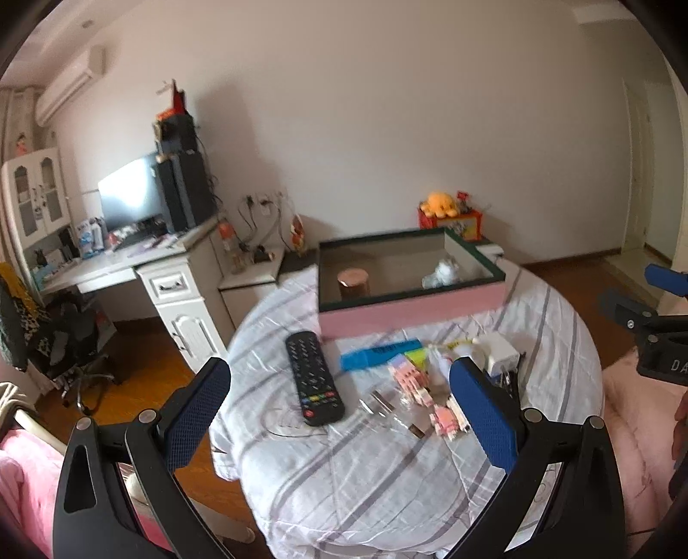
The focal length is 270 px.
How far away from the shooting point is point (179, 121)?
91.1 centimetres

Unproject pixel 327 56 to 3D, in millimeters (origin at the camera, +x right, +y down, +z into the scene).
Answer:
(-55, -1194, 1015)

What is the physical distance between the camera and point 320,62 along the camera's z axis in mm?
1035

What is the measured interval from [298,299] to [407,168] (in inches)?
46.66

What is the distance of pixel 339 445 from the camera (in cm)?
21.4

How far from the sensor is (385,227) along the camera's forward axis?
1482 mm

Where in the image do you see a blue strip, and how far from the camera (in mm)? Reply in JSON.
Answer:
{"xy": [381, 355], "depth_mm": 301}

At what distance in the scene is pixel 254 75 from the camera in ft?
3.400

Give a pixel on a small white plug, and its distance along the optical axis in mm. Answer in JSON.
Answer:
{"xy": [500, 354], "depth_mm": 238}

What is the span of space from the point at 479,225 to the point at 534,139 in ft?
2.835

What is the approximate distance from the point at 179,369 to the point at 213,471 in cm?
71.5

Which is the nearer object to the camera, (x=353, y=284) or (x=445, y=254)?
(x=353, y=284)

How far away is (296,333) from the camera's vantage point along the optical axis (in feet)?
1.155

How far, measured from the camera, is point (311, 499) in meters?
0.168

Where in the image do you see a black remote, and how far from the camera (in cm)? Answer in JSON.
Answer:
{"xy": [316, 379], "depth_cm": 28.2}

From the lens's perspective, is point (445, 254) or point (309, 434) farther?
point (445, 254)

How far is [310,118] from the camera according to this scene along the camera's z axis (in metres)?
1.180

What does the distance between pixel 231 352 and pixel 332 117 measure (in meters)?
1.276

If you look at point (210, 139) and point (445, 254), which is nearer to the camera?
point (445, 254)

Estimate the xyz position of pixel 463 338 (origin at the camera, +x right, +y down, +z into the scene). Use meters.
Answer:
(0.165, 0.073, 0.314)

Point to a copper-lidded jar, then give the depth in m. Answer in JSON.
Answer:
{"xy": [354, 284], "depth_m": 0.374}

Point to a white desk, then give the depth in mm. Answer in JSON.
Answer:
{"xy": [129, 262], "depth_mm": 908}
